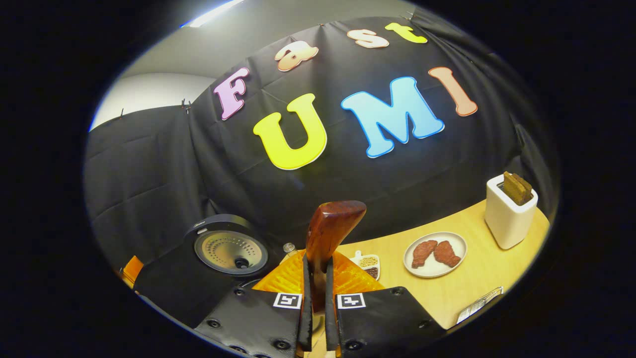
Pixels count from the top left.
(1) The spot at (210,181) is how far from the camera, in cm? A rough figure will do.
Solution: Roughly 89 cm.
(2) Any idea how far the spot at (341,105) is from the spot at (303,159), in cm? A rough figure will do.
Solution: Straight line: 30 cm.
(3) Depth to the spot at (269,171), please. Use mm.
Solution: It's roughly 734 mm from the lens.
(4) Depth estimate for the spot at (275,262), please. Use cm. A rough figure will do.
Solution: Looks like 38 cm.
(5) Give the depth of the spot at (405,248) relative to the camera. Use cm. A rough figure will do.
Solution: 46 cm or so.
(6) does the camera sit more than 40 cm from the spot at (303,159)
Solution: Yes
